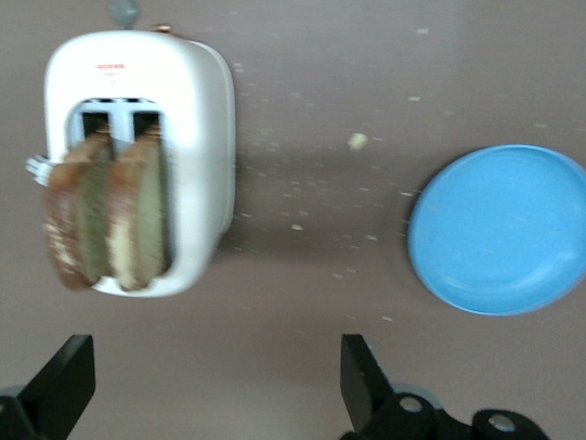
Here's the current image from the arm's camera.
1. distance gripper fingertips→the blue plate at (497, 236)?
0.432 metres
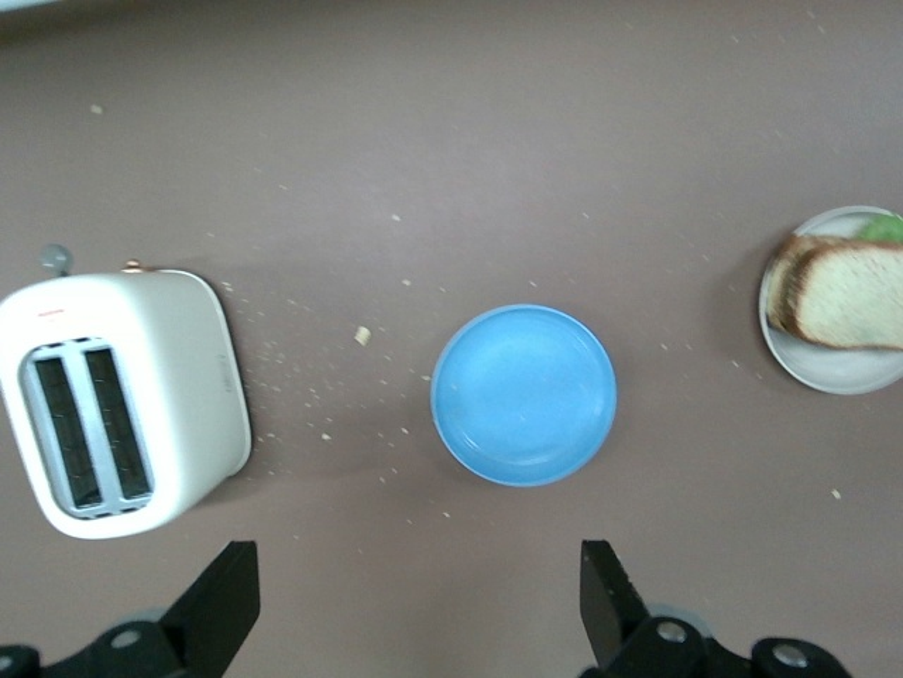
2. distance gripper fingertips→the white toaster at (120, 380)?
0.404 metres
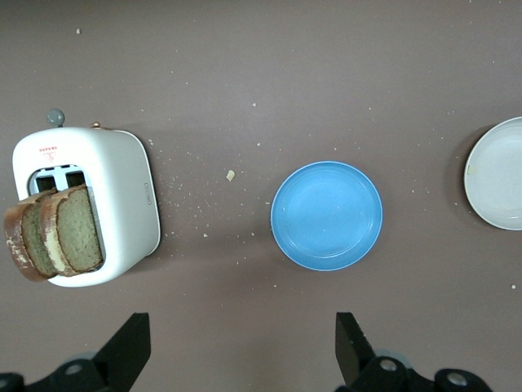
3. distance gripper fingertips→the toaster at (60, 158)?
0.378 metres
